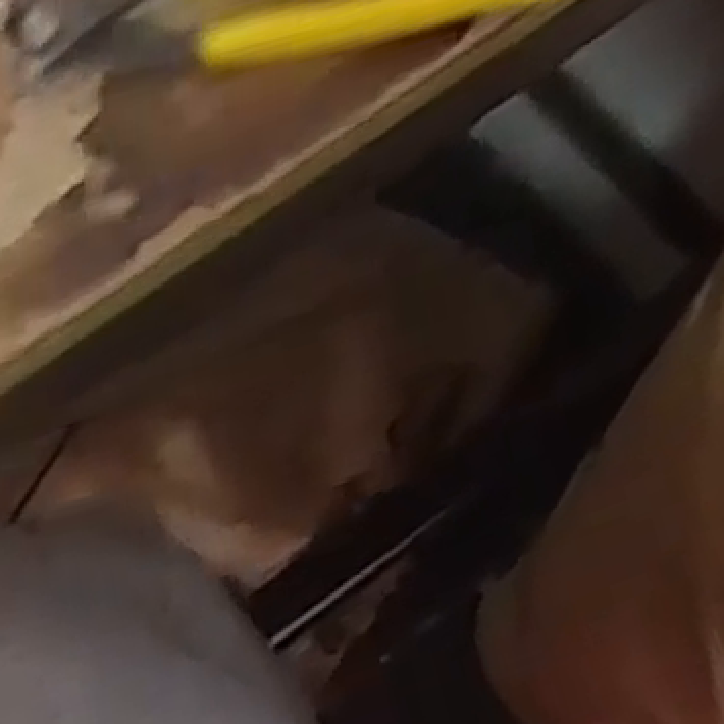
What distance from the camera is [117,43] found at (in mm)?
428

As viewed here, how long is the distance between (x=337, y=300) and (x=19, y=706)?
634 millimetres

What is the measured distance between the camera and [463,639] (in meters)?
1.100

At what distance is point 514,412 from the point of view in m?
1.098

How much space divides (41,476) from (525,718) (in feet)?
1.300

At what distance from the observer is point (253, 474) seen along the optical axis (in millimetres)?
1095

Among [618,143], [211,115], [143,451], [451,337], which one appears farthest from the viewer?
[451,337]

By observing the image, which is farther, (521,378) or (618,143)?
(521,378)

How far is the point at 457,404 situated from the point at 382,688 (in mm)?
222

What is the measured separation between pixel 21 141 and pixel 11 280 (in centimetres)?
4.7

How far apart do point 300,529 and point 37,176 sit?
0.718 metres

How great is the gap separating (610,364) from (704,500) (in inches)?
14.75

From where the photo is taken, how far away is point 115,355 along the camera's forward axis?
1.068m

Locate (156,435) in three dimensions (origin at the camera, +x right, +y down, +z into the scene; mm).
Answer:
(-156, 56, 1089)

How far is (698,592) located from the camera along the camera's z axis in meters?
0.717

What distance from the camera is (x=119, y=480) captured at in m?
1.099

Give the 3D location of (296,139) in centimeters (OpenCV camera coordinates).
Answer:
(-1.9, -6.4, 41.6)

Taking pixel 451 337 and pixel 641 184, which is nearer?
pixel 641 184

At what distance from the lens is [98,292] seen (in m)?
0.395

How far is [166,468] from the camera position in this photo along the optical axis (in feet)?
3.595

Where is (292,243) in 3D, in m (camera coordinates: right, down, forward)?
(-0.049, -0.084, 1.021)

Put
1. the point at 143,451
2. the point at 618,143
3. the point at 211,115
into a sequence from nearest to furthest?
the point at 211,115, the point at 618,143, the point at 143,451

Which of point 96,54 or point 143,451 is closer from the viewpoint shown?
point 96,54
